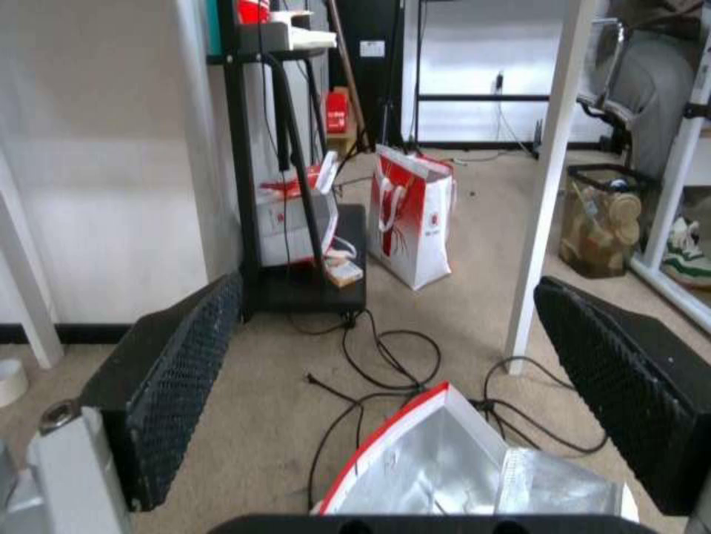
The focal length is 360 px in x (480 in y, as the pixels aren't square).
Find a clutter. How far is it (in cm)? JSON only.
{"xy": [413, 191], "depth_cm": 114.1}
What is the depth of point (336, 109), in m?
2.36
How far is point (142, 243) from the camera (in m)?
0.91
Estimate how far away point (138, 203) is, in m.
0.87
